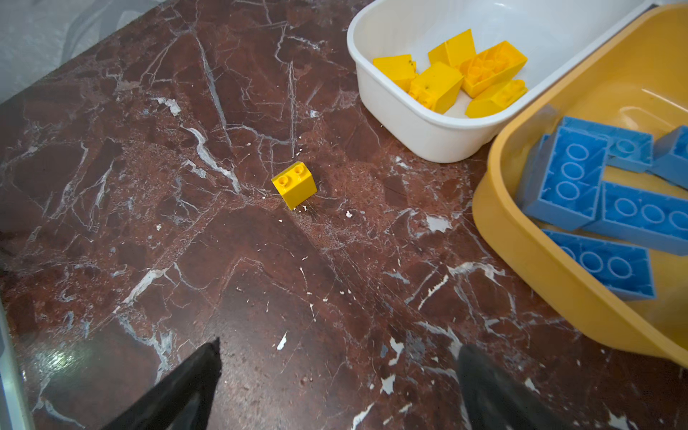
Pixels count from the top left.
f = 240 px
> To get to the yellow brick near (455, 51) in this view, which way must the chunky yellow lego near (295, 184) slide, left or right?
right
> Moving the chunky yellow lego near (295, 184) horizontally to reach the white tub near (555, 30): right or left?
right
> Looking at this image, if the gripper moves 0.22 meters forward, will the fingertips stop short of the chunky yellow lego near (295, 184)? (yes/no)
no
> The gripper won't move. Which way, right or left in this image, does the yellow tub near (610, 96) have to travel to get in line with it?
left
